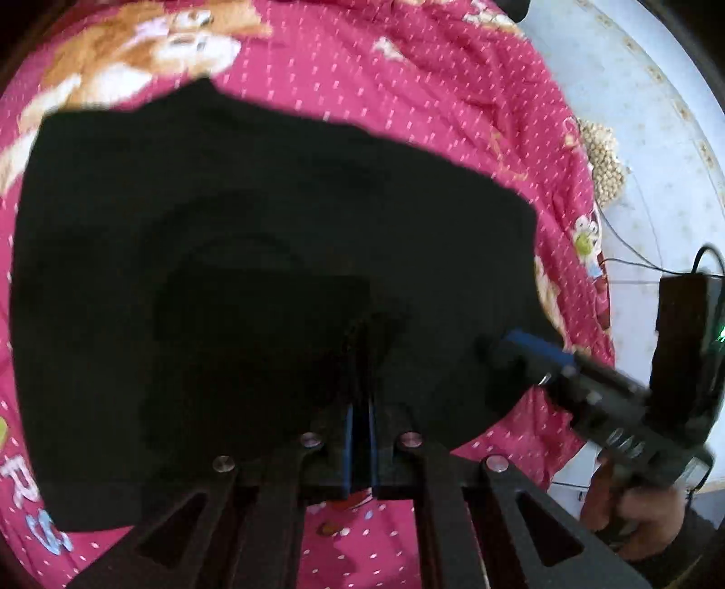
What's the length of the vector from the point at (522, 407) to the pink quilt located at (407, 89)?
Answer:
32.0 cm
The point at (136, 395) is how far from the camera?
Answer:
8.3 cm
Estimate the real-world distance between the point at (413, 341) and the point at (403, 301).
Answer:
2.3 cm
